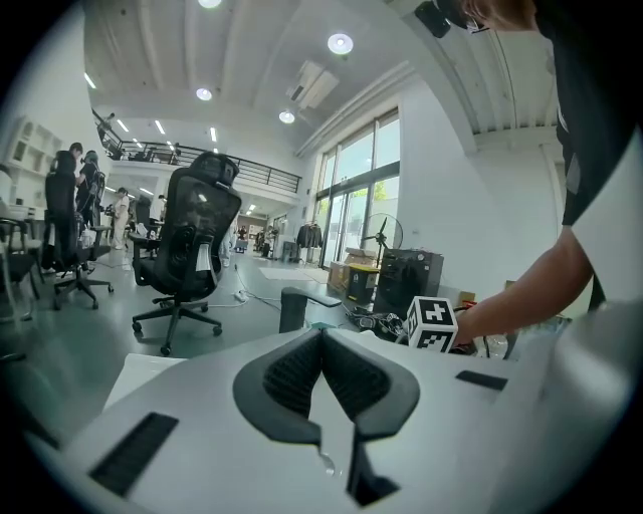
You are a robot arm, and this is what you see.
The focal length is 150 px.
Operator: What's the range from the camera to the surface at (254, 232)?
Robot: approximately 710 cm
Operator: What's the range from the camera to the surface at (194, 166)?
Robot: approximately 60 cm
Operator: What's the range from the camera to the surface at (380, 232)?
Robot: approximately 251 cm
